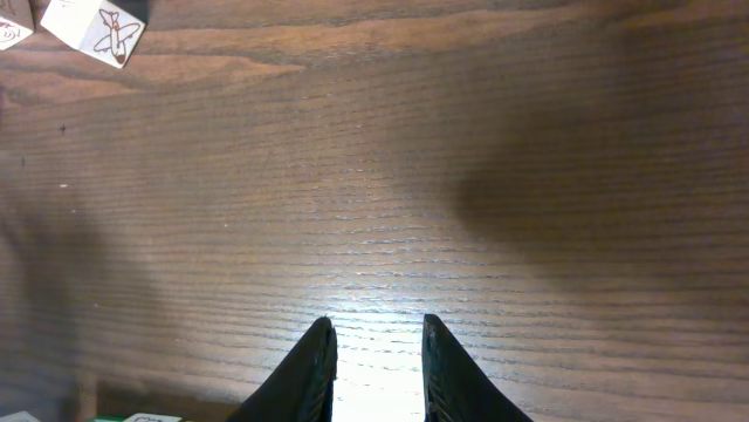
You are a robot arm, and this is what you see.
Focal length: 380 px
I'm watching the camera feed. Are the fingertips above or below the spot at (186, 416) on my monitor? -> Above.
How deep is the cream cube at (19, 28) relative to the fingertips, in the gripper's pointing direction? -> 18.4 cm.
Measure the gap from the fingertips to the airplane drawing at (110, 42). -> 22.1 cm.
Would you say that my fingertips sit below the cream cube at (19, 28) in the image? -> Yes.
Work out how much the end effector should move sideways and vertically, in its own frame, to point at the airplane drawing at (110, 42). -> Left by 14.4 cm, up by 6.8 cm.
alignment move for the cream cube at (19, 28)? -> Left by 21.8 cm, up by 7.6 cm.
